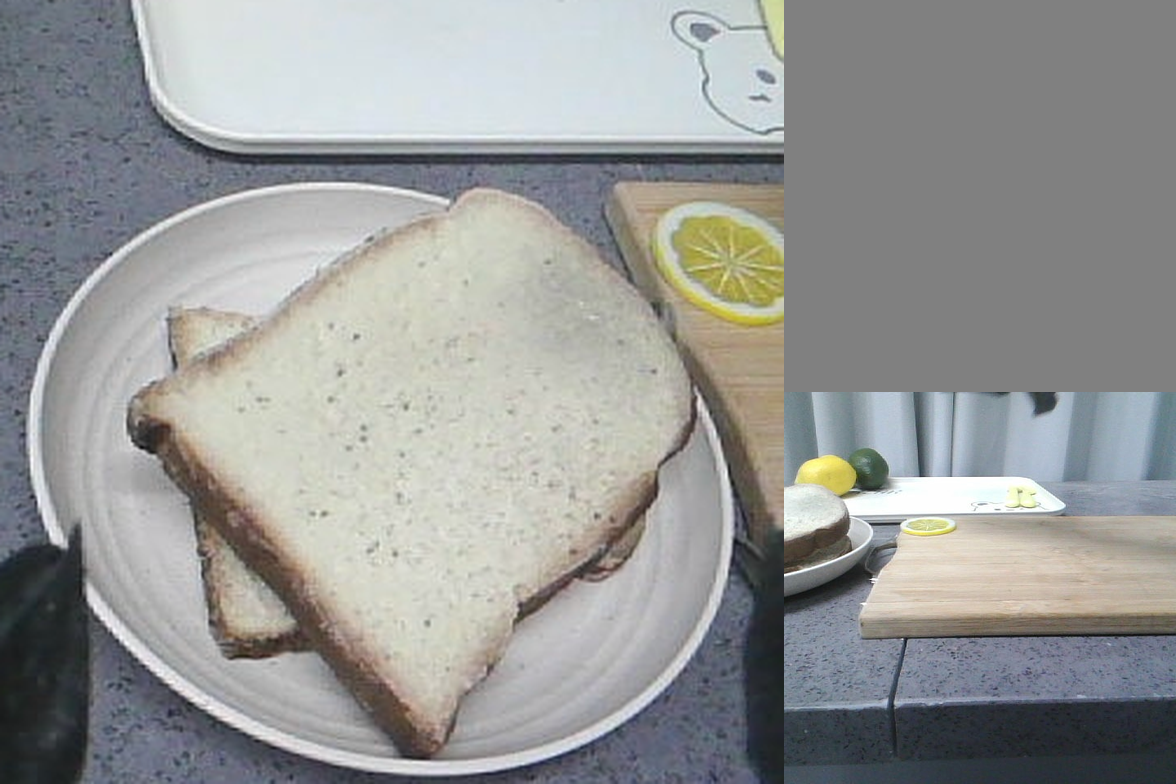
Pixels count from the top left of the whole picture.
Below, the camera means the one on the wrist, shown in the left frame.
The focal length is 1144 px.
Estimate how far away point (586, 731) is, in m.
0.28
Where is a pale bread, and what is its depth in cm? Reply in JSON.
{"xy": [436, 422], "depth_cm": 30.1}
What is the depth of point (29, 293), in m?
0.36
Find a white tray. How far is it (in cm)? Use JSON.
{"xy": [529, 25], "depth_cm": 54.0}
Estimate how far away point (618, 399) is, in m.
0.32
